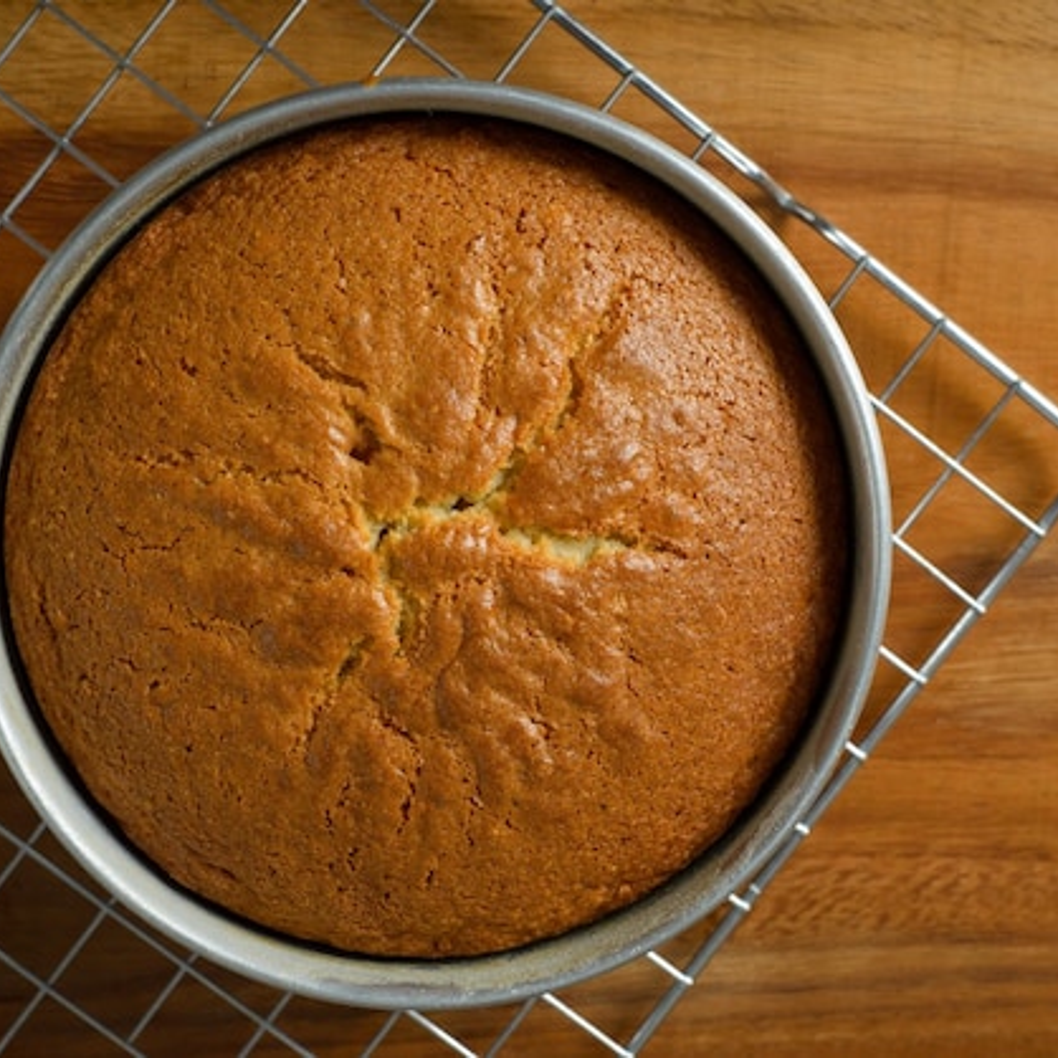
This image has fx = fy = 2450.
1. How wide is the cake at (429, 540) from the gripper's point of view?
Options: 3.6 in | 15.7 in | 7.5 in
7.5 in
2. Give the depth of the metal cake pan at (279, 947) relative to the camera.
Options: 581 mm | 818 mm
581 mm
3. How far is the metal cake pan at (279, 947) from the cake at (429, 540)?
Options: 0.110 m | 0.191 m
0.110 m
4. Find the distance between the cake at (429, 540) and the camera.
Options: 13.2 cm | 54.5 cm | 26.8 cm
54.5 cm
